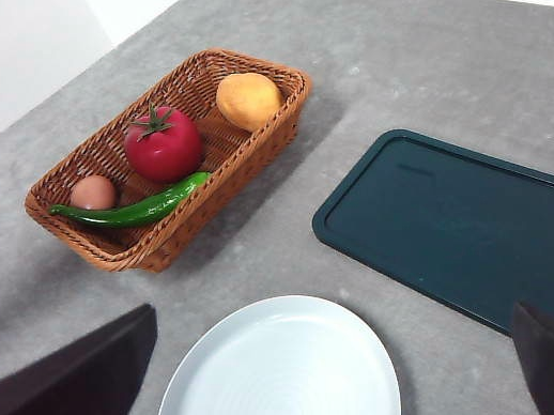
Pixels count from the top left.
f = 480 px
which object is farther from the fingertips, the green pepper or the white plate located at 290,380? just the name please. the green pepper
Which horizontal direction in the frame leads the white plate located at 290,380 to the dark tray located at 482,233? right
Is the gripper to the right or left of the tomato located at 162,140 in the image? right
In the frame, which way do you look from the tomato located at 162,140 to find the dark tray located at 482,233: down or up? down
